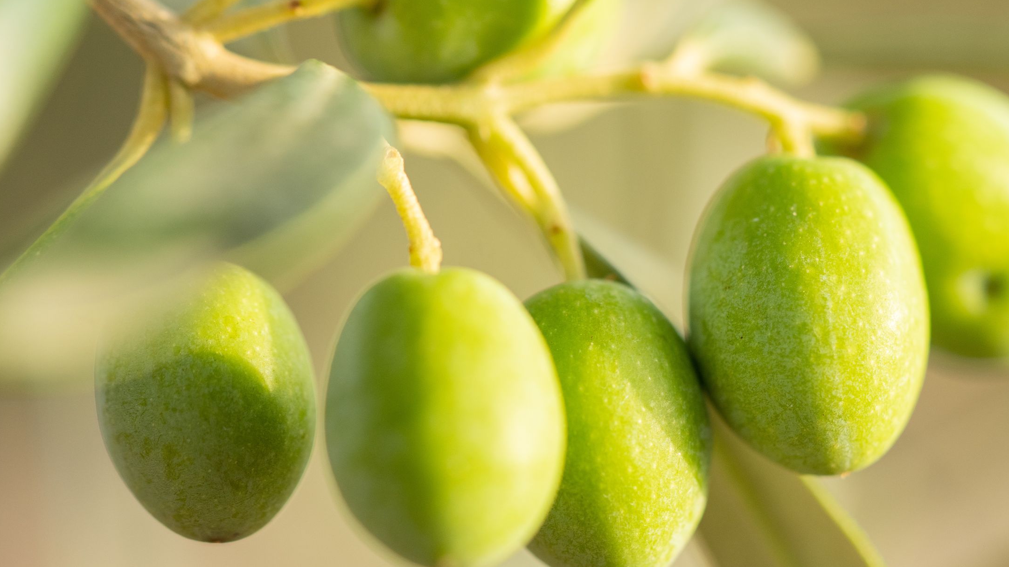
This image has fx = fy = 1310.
Measure the width of the unripe olive at column 810, row 311 from the image.
Answer: 1.4 centimetres
distance the green stem at column 618, row 87 and the olive cluster at column 598, row 352
1: 2.6 centimetres 2: 4.9 centimetres
Answer: 1
Camera-to-green stem at column 618, row 87 range?
1: 18.3 centimetres 2: 9.4 centimetres 3: 4.8 centimetres
Answer: 2
Please, the length of the green stem at column 618, row 87?
1: 3.5 centimetres 2: 1.9 centimetres
Answer: 1
